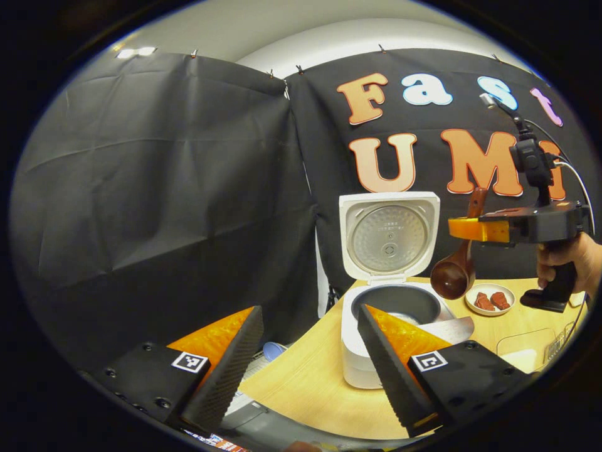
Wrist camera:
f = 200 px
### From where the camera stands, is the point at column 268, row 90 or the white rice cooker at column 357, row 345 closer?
the white rice cooker at column 357, row 345

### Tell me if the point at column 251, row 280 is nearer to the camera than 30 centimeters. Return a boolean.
false

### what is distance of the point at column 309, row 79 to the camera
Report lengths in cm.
95.2 centimeters

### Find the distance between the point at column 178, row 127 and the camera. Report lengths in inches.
21.1 inches

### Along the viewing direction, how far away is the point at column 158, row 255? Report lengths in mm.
497 millimeters

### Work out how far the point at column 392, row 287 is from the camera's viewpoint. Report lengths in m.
0.480 meters

